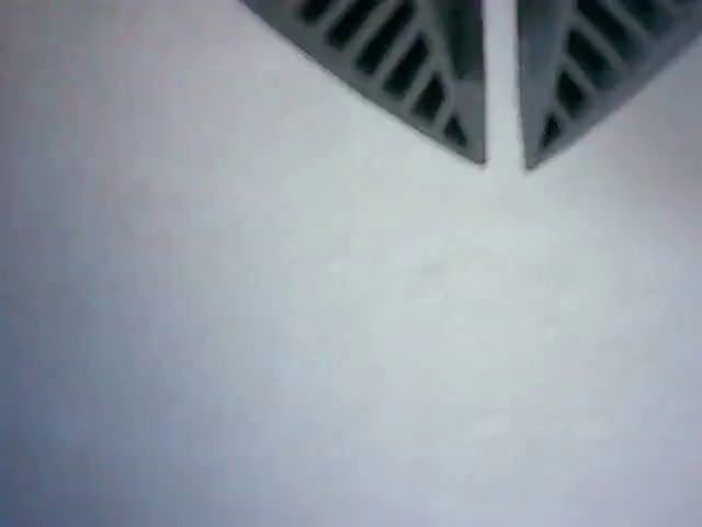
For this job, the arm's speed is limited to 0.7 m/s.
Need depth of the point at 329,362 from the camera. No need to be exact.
18 centimeters.
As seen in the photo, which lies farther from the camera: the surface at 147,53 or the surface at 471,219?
The surface at 147,53.
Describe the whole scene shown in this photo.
Two dark grey, ribbed gripper fingers point down from the top of the picture, with a narrow gap between their tips. Behind them is a plain, pale surface that turns bluish and darker toward the lower left. No separate object is plain to see on it.
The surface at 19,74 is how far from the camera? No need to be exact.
23 centimeters.
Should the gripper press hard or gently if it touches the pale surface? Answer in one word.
Gently
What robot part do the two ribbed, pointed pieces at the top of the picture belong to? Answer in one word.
Gripper
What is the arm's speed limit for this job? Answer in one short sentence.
The arm's speed limit is 0.7 m/s.
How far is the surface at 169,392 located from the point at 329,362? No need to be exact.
6 centimeters.
